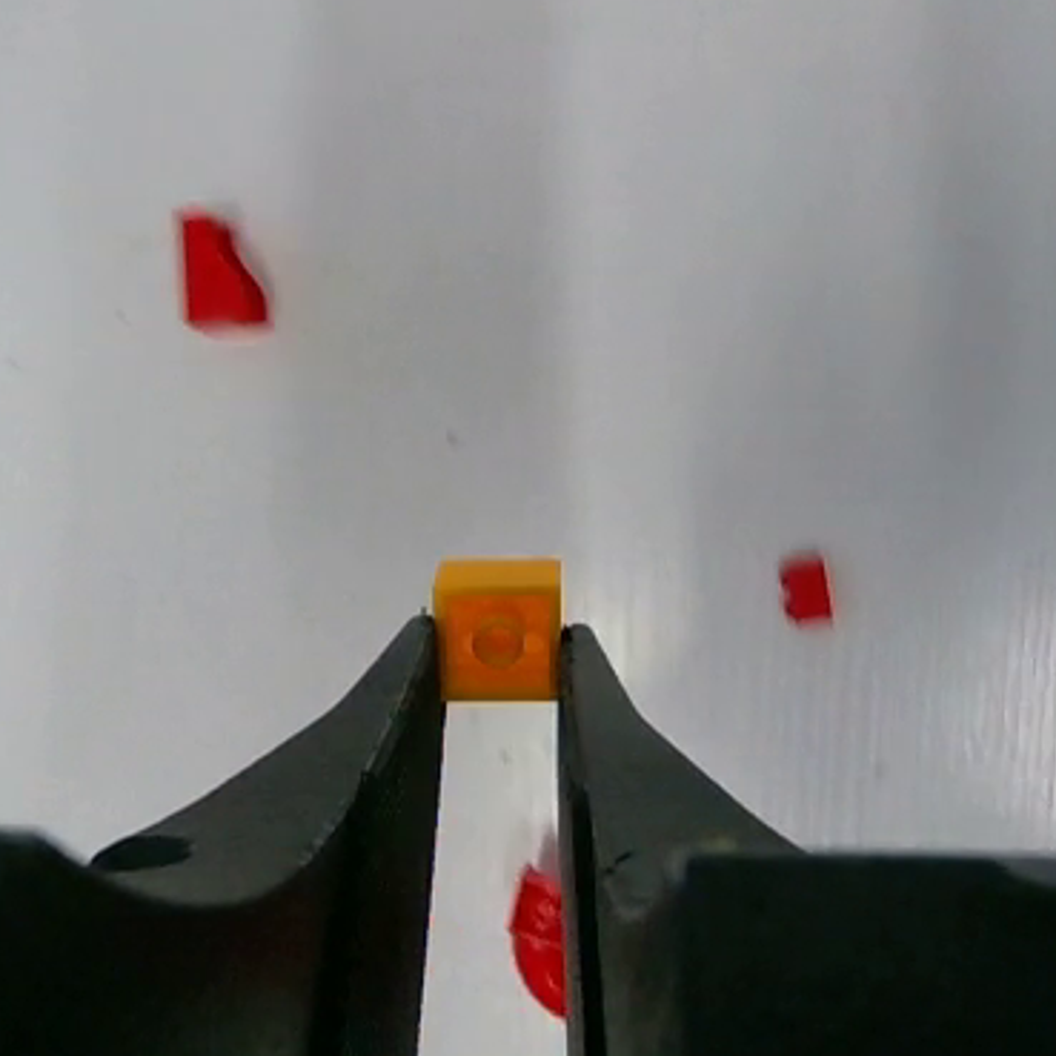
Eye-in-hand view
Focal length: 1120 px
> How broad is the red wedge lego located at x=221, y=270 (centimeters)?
2.0cm
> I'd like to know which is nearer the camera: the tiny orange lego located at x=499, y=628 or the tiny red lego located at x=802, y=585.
the tiny orange lego
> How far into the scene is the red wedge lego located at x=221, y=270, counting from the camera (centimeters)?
31.7cm
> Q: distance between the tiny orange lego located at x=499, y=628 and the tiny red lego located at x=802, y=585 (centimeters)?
16.5cm
